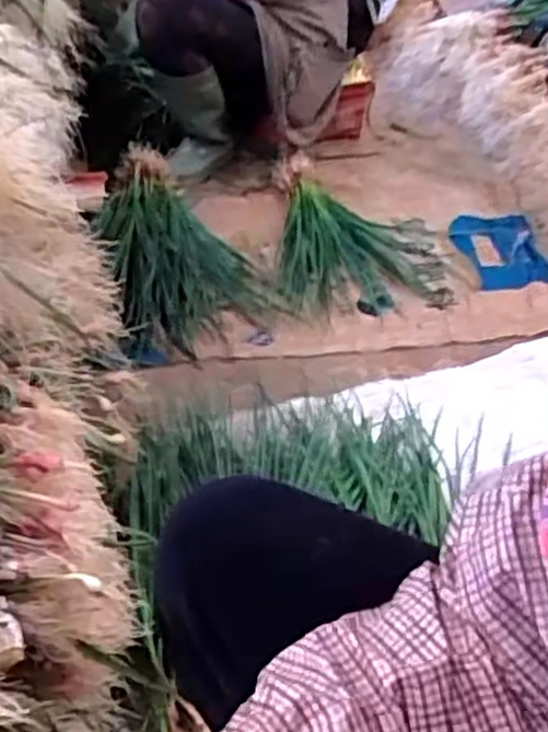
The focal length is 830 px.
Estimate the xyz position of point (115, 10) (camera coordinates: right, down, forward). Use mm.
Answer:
(-480, -1061, 2604)

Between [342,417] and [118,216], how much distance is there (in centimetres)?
71.8

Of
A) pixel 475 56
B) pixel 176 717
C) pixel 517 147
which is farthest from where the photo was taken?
pixel 475 56

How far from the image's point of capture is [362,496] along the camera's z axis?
1088 mm

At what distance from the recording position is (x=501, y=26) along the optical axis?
1.977m

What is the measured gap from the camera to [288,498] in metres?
0.546

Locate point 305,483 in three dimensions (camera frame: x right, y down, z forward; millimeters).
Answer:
(42, 155, 1084)

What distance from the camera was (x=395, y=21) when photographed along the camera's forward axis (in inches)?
86.06

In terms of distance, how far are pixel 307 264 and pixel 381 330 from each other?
0.707 ft

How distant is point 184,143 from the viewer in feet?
6.060

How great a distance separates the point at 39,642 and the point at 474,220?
1.270 meters

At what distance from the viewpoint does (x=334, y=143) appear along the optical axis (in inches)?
76.65

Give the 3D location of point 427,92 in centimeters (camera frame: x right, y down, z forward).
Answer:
(36.6, -64.9, 208.1)

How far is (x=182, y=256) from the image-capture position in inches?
59.64

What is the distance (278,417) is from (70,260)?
0.458 meters

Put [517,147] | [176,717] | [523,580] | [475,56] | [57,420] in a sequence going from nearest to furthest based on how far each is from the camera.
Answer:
[523,580]
[57,420]
[176,717]
[517,147]
[475,56]

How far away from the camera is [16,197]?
2.360 feet

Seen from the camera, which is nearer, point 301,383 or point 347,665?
point 347,665

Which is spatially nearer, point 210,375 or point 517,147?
point 210,375

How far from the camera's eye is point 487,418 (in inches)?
49.78

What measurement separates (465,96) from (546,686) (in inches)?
71.65

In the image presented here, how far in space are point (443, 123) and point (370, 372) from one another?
956 mm

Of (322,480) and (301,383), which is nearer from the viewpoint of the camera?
(322,480)
